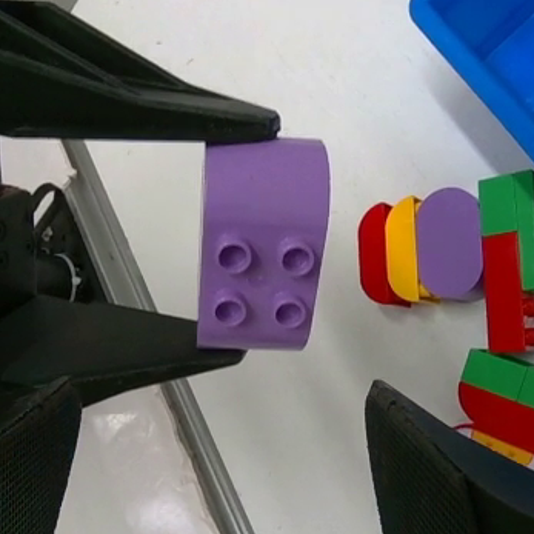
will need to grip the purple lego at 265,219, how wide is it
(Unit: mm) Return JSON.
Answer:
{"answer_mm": 31}
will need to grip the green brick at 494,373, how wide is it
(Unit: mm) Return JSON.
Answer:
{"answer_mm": 21}
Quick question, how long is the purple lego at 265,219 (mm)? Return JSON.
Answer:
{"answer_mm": 55}
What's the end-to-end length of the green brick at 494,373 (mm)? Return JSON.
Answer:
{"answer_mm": 31}
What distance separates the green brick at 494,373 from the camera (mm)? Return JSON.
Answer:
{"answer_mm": 321}
